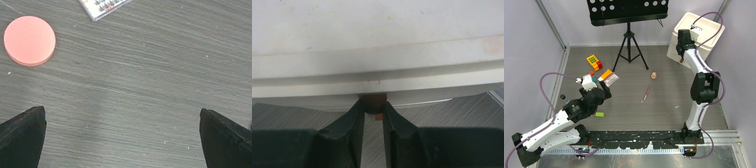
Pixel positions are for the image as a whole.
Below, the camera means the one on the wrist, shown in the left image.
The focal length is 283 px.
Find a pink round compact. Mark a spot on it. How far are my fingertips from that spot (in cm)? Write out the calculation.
Where the fingertips would meet: pixel (122, 116), depth ≈ 14.9 cm
Pink round compact: pixel (29, 40), depth ≈ 30.9 cm
Ahead = object depth − fingertip depth = 30.9 − 14.9 = 16.0 cm
Right of the fingertips ≈ -10.4 cm
Down from the fingertips ≈ -6.3 cm
Total distance = √(ahead² + right² + down²) = √(16.0² + (-10.4)² + (-6.3)²) = 20.1 cm
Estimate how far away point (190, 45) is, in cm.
39.4
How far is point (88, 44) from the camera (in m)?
0.347
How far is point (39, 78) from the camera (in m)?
0.322
